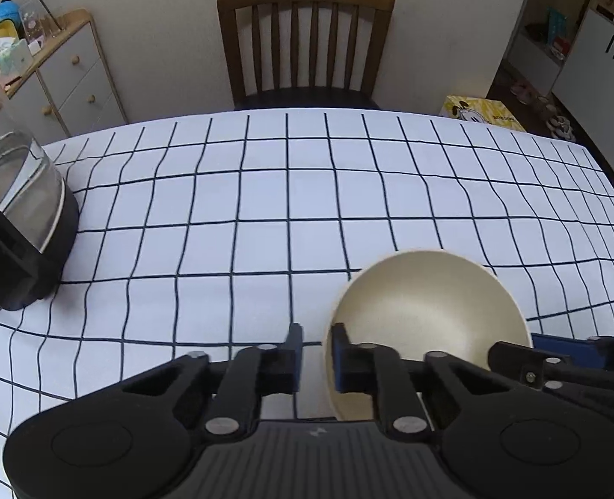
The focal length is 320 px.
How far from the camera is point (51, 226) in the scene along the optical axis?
18.9cm

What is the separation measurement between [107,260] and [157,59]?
837 millimetres

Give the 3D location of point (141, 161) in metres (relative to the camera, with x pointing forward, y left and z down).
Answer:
(0.266, 0.156, -0.083)

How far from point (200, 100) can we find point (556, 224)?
0.99 metres

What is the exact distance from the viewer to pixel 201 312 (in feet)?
0.65

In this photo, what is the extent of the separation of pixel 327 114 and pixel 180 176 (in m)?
0.15

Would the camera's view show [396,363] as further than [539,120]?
No

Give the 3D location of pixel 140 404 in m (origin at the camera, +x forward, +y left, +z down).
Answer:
(0.061, 0.039, 0.036)

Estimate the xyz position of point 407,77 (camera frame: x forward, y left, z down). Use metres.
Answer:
(0.892, -0.320, -0.556)

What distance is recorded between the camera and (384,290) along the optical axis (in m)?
0.17

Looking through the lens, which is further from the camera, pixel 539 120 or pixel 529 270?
pixel 539 120

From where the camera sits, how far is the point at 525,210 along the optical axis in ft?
0.83

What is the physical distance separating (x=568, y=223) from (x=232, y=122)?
0.36 metres

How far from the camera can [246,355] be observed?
97 mm

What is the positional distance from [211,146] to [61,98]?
635mm

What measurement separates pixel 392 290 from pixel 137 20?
3.136ft

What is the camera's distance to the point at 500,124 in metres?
0.88

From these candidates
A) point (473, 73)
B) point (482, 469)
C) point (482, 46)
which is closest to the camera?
point (482, 469)

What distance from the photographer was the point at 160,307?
19.8cm

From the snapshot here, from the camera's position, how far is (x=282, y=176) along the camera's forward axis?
25.8cm

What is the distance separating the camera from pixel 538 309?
204 millimetres

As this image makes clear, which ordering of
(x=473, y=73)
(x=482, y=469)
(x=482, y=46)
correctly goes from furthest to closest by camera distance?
(x=473, y=73), (x=482, y=46), (x=482, y=469)
